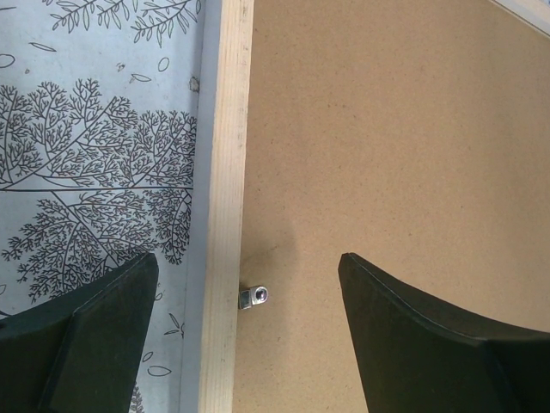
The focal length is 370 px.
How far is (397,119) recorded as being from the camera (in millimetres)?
226

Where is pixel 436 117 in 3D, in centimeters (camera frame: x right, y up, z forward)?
(10.4, 5.7, 24.4)

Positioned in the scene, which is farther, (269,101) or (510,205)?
(510,205)

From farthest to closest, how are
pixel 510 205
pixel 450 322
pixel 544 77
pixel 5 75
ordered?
pixel 544 77
pixel 510 205
pixel 5 75
pixel 450 322

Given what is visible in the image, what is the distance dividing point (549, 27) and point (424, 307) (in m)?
0.356

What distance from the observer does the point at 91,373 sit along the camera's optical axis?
0.085 metres

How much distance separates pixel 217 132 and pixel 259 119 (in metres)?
0.024

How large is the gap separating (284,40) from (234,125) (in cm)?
5.5

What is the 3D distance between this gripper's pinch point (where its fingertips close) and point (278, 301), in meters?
0.044

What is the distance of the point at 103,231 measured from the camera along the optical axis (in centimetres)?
14.2

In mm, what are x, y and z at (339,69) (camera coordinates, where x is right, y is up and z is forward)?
(35, 76, 206)

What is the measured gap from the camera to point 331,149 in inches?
7.90

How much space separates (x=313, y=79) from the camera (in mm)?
197

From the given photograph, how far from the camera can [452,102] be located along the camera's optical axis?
254mm

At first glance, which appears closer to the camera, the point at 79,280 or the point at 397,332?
the point at 397,332

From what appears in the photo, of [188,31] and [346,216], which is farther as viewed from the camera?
[346,216]

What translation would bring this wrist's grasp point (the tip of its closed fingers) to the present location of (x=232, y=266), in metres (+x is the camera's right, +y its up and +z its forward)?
(-0.009, -0.007, 0.018)

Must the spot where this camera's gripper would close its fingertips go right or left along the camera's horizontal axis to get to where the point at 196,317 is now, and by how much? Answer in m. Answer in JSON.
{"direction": "left", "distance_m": 0.024}

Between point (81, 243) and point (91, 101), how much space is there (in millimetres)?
56

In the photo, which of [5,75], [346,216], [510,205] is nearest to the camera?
[5,75]

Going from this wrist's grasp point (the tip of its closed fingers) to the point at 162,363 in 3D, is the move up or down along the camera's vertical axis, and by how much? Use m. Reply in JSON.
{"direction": "down", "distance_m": 0.045}

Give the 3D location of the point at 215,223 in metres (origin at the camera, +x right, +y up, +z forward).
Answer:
(-0.027, -0.008, 0.164)

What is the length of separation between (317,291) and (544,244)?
0.224 meters

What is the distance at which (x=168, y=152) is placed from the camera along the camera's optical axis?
158 millimetres

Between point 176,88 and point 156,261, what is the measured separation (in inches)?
3.01

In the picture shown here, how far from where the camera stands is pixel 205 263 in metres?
0.160

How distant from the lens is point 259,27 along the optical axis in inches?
7.17
